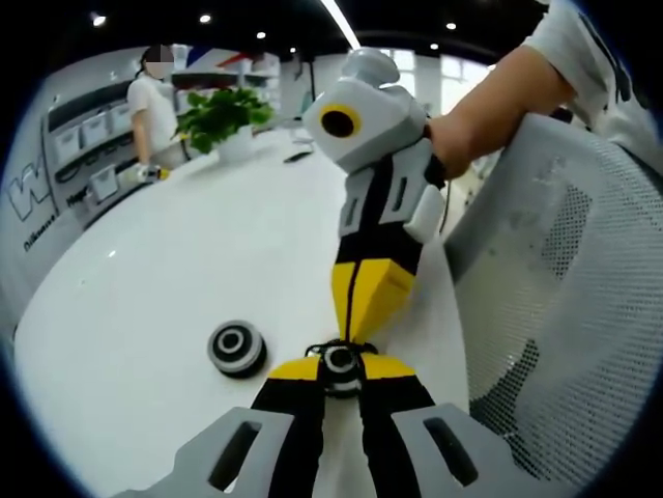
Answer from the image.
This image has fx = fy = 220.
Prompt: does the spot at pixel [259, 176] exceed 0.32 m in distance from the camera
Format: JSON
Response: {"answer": true}

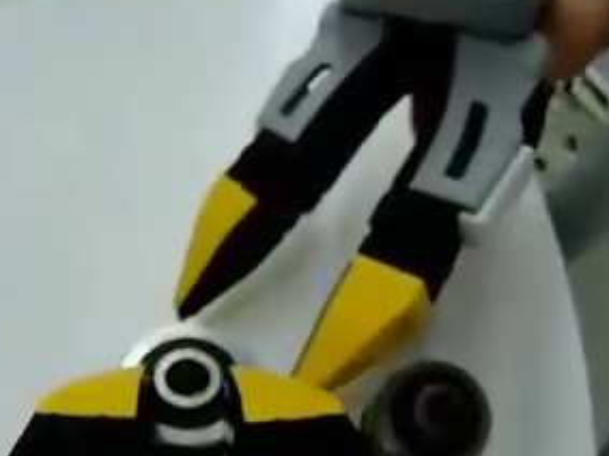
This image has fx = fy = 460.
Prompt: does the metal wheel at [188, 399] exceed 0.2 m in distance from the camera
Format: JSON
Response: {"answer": false}

